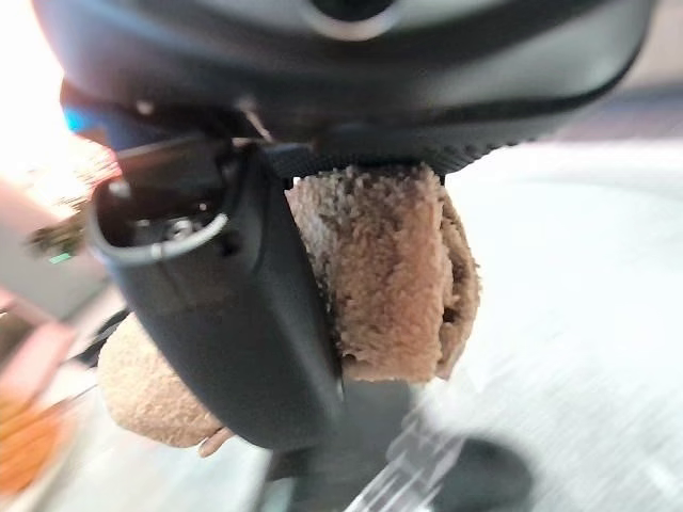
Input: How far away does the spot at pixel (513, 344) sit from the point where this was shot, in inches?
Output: approximately 7.0 inches
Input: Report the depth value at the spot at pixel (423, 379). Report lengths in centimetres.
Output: approximately 8.6 centimetres
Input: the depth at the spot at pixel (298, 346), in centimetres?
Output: approximately 7.1 centimetres
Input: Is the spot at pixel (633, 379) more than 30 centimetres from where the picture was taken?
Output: no
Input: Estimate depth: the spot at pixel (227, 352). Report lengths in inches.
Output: approximately 2.7 inches
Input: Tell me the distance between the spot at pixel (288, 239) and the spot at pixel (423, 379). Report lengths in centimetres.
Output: approximately 5.2 centimetres
